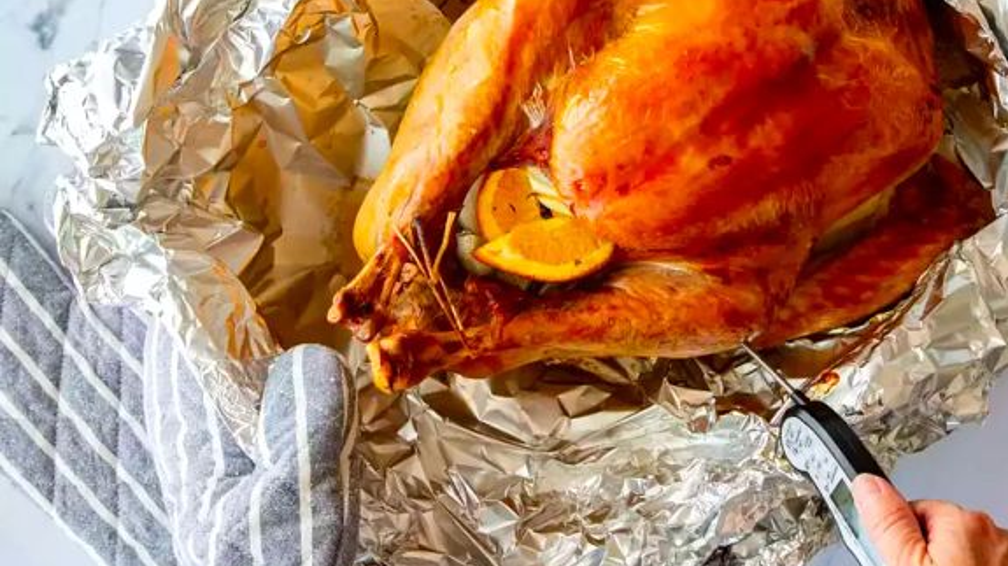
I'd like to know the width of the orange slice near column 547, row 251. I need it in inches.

1.4in

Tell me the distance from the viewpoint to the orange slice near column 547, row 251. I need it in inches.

42.8in

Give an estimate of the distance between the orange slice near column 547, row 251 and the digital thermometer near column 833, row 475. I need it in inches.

7.8in

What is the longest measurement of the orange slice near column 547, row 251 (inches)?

3.0in

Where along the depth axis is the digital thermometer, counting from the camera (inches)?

42.0in

